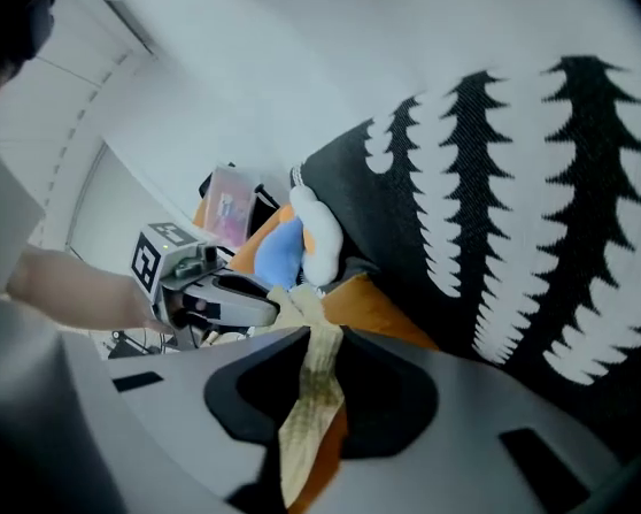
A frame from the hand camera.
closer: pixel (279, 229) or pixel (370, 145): pixel (370, 145)
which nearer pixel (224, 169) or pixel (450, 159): pixel (450, 159)
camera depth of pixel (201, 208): 129cm
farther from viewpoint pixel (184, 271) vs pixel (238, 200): pixel (238, 200)
